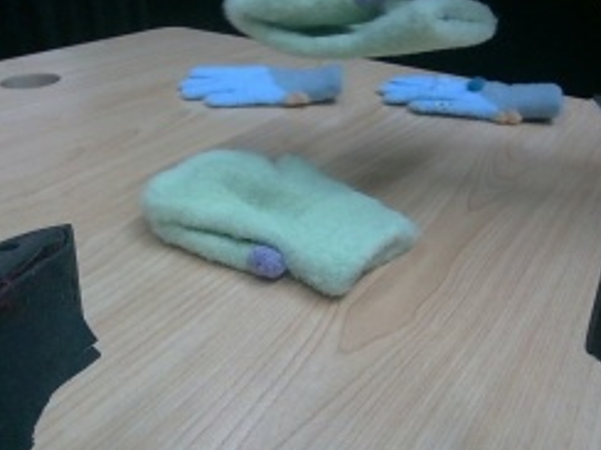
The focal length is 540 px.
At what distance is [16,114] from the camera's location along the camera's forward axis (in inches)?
15.29

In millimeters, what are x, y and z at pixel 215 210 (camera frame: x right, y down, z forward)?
(-37, -6, 230)

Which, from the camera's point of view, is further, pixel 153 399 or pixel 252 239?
pixel 252 239

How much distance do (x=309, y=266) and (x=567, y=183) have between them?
0.188 metres

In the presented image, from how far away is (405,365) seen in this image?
7.23 inches

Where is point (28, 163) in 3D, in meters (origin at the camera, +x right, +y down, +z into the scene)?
(-0.162, -0.037, 0.314)

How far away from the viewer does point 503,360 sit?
18.8cm

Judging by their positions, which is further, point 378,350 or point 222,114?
point 222,114

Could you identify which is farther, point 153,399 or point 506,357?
point 506,357

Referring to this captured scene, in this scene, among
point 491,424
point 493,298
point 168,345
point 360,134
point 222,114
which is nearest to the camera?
point 491,424

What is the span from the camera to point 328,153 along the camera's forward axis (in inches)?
13.31

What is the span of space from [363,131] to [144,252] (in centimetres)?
19.3

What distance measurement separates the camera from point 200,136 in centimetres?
35.6

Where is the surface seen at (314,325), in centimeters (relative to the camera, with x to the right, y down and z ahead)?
(0.5, 3.8, 19.9)

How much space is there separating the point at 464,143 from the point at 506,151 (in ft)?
0.088

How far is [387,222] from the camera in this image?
0.231 metres

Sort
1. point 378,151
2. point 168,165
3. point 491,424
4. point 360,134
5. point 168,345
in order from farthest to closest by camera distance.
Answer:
point 360,134 → point 378,151 → point 168,165 → point 168,345 → point 491,424

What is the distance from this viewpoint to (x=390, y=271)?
23.1 centimetres

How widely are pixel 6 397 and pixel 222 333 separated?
12.5cm

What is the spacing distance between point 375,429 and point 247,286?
8.1 centimetres

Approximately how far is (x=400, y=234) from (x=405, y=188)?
0.250 ft

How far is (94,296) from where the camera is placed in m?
0.209

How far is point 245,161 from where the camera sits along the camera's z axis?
0.858ft
